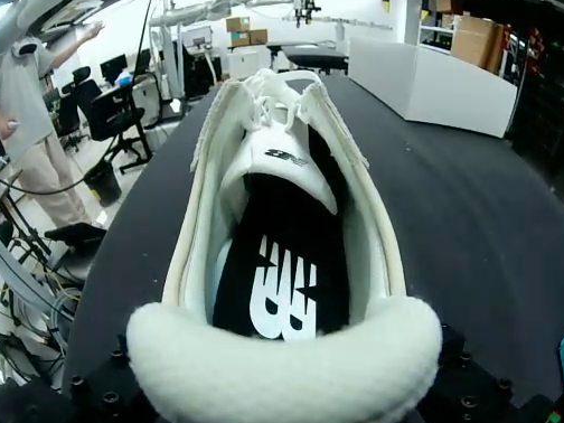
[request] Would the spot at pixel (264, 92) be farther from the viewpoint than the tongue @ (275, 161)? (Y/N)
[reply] Y
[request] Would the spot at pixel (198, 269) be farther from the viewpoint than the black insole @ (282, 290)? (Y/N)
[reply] N
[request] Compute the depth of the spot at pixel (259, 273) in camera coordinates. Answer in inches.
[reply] 4.3 inches
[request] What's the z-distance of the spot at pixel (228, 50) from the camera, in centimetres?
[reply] 330.6 centimetres
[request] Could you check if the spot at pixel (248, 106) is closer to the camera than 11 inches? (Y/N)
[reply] Y
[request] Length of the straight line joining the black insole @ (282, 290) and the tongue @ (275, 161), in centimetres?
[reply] 5.8 centimetres
